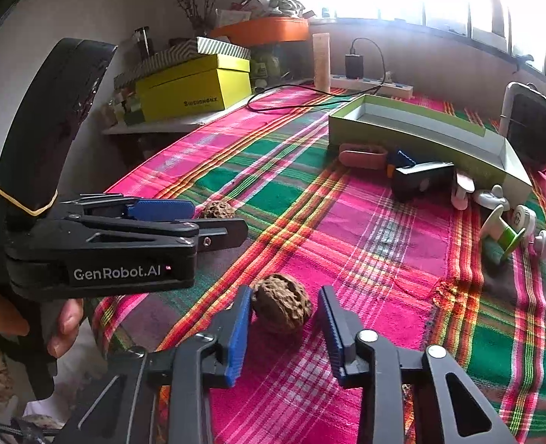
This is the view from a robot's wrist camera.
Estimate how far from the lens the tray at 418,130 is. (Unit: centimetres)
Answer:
27.7
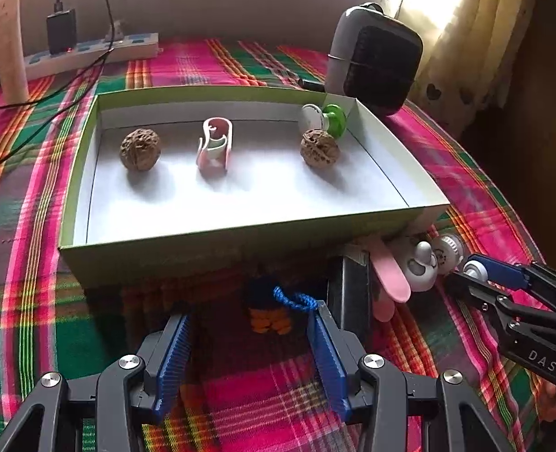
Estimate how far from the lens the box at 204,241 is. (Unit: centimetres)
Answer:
11.3
